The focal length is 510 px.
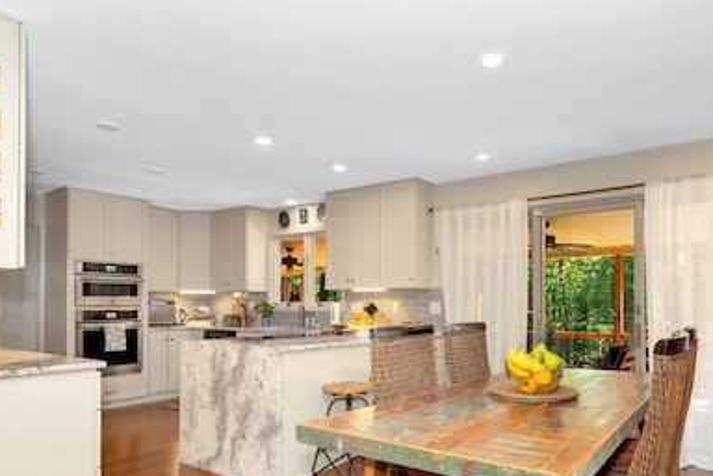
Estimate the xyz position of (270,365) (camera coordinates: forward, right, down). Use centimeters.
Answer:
(333, -54, 84)

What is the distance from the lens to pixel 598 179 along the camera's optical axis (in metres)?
4.13

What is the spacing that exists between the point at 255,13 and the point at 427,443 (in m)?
1.94

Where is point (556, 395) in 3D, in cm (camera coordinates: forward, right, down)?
(195, 83, 65)

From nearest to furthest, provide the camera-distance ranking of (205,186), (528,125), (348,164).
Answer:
(528,125), (348,164), (205,186)

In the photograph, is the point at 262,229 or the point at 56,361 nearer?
the point at 56,361

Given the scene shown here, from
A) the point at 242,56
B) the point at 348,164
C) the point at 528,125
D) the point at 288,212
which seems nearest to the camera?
the point at 242,56

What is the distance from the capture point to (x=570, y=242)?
181 inches

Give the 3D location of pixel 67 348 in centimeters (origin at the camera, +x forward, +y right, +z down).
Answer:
(572, -299, 120)

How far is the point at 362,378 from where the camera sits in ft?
12.8

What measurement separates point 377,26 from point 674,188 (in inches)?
106

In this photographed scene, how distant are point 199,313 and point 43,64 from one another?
4.69 meters

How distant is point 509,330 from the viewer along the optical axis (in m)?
4.45

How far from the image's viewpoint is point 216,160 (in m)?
4.74

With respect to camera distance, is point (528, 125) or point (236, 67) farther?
point (528, 125)

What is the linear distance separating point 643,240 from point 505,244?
1.17m

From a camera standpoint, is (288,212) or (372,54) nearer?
(372,54)

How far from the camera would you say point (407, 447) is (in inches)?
53.6

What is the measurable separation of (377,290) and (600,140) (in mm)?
2768

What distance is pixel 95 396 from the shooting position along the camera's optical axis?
2.60 m

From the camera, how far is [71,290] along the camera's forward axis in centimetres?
582

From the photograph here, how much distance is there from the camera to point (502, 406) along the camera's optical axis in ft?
6.13

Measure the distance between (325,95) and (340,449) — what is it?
2270mm
